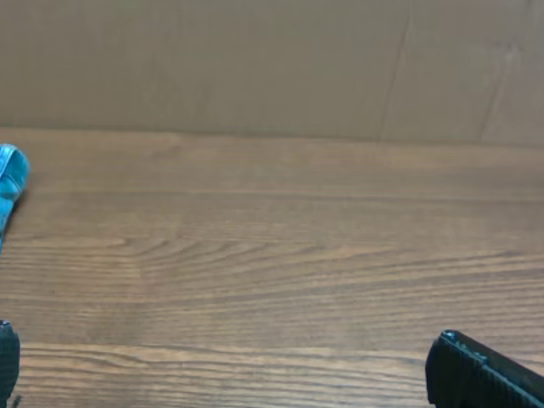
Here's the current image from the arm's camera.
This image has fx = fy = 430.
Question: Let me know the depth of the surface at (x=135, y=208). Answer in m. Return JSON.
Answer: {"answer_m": 0.435}

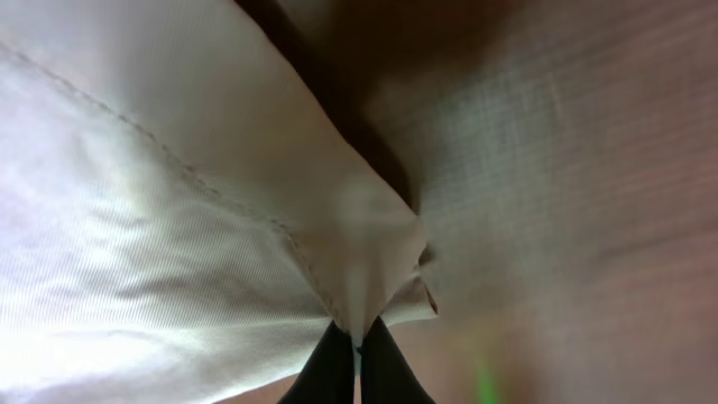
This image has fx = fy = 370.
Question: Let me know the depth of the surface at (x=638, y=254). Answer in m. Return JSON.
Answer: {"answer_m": 0.093}

